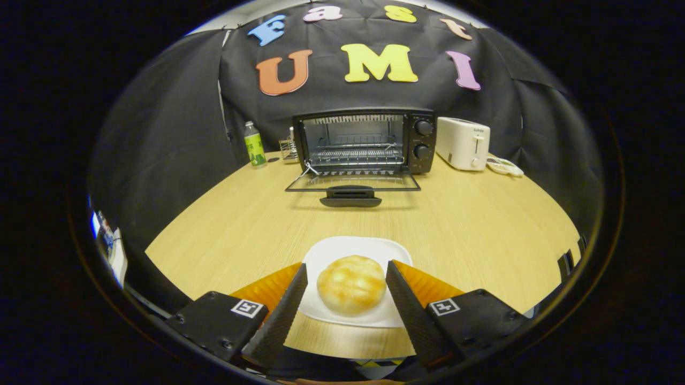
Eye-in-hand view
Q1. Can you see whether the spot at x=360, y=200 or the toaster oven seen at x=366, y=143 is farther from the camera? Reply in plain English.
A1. The toaster oven seen at x=366, y=143 sits farther back.

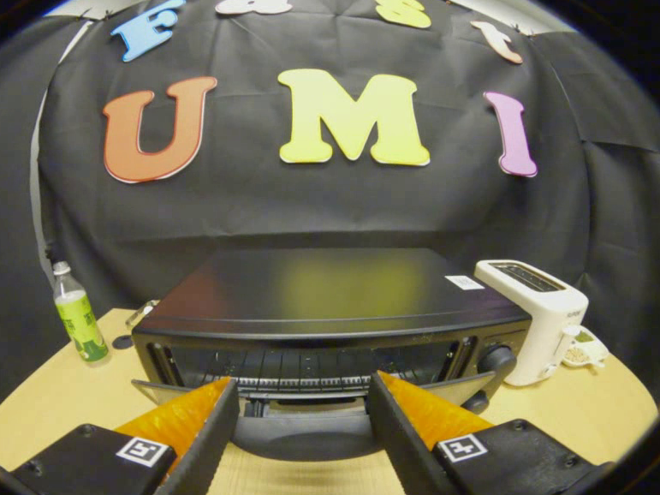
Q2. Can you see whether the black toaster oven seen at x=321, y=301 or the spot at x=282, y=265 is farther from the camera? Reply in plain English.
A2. The spot at x=282, y=265 sits farther back.

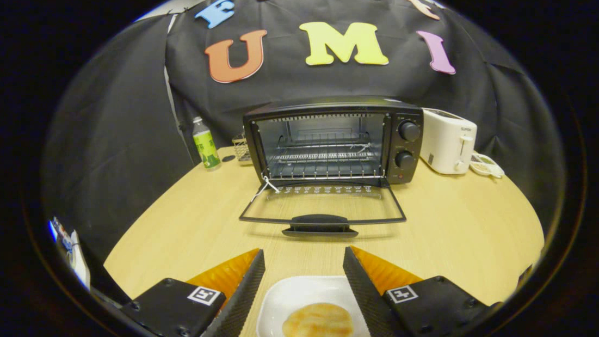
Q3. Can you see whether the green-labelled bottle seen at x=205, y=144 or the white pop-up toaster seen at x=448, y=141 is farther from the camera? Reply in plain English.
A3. The green-labelled bottle sits farther back.

